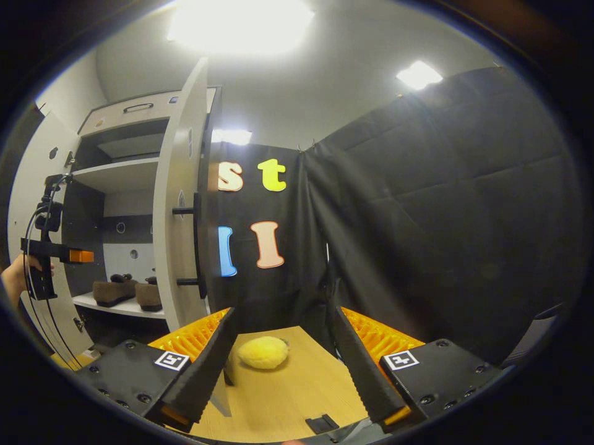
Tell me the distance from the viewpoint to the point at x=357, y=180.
981 mm

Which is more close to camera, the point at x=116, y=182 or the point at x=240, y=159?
The point at x=116, y=182

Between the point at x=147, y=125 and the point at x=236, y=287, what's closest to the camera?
The point at x=147, y=125

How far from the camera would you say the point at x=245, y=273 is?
1038 mm

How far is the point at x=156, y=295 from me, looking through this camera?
388 mm

